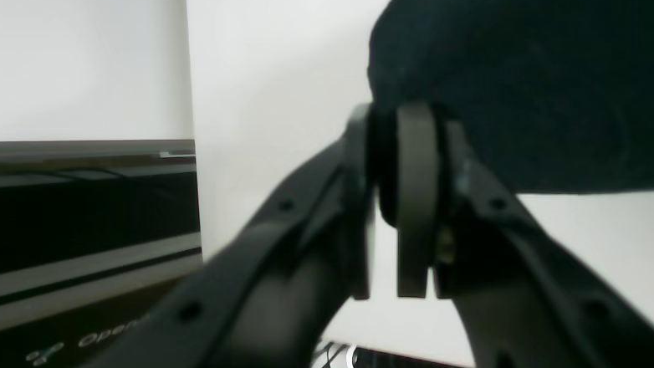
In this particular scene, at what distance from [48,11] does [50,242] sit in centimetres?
65.1

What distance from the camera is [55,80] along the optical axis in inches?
16.92

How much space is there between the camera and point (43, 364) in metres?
0.85

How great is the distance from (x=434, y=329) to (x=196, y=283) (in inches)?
8.44

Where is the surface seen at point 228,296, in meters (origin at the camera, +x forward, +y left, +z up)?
(0.068, 0.013, -0.016)

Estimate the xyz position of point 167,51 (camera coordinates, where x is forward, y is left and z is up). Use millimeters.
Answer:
(485, 158, 135)

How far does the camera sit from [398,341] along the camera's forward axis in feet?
0.90

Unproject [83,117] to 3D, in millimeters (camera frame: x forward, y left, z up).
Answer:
(453, 219, 62)

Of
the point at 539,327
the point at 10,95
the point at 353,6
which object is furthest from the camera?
the point at 10,95

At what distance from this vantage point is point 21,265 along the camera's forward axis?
2.896 ft

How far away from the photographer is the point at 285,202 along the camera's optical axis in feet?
0.29

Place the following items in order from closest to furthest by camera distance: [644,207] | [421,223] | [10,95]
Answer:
[421,223] → [644,207] → [10,95]

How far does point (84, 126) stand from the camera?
0.46 metres

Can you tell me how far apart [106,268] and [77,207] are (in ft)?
0.55

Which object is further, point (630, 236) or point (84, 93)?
point (84, 93)

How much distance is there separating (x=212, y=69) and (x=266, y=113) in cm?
6.9

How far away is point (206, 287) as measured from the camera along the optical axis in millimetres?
70

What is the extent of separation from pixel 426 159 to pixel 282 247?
3.4 cm

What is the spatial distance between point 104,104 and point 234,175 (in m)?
0.18

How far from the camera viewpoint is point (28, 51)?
412mm

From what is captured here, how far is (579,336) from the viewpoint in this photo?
5.5cm

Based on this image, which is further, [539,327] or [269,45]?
[269,45]

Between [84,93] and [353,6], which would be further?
[84,93]
